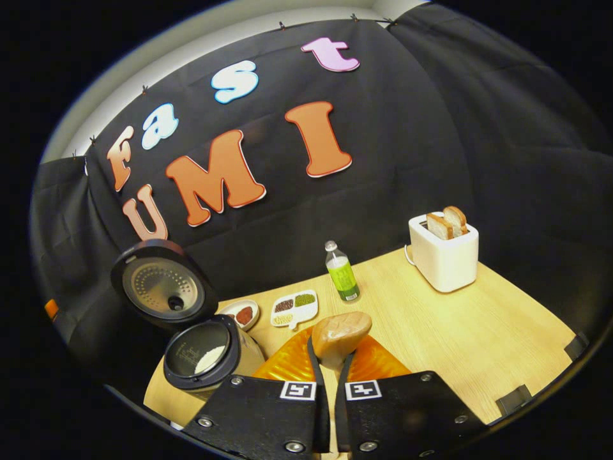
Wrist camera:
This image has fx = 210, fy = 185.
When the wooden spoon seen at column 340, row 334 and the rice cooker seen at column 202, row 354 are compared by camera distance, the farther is the rice cooker.
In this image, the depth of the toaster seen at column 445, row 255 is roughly 36.5 cm.
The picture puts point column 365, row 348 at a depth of 9.9 cm.
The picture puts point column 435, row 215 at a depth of 44.9 cm.
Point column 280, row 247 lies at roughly 79.2 cm from the camera.
